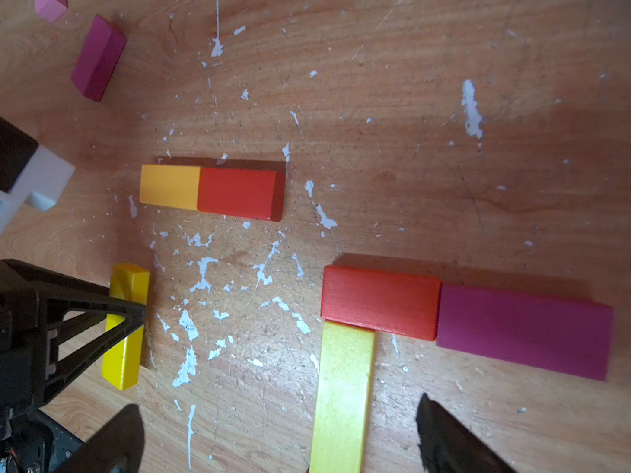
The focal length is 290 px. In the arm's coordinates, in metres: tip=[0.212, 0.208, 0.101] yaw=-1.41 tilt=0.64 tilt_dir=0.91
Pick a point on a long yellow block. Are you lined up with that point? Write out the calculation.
Long yellow block: pixel (344, 404)
Spot straight below the gripper: (344, 350)
Offset right in the image ≈ -0.001 m
Offset up in the image ≈ -0.028 m
Image right, in the arm's axes = (cos(yaw), sin(yaw)) = (cos(-1.41), sin(-1.41)) = (0.160, -0.987)
Image up, in the arm's axes = (-sin(yaw), cos(yaw)) = (0.987, 0.160)
Move = offset right · image right + offset up · image up = -0.001 · (0.160, -0.987) + (-0.028) · (0.987, 0.160) = (-0.028, -0.003) m
Goal = tip + move = (0.212, 0.208) + (-0.028, -0.003) = (0.184, 0.205) m
Distance to move = √((-0.028)² + (-0.003)²) = 0.028 m
Lined up (within 0.02 m)? 0.028 ≥ 0.02, so no
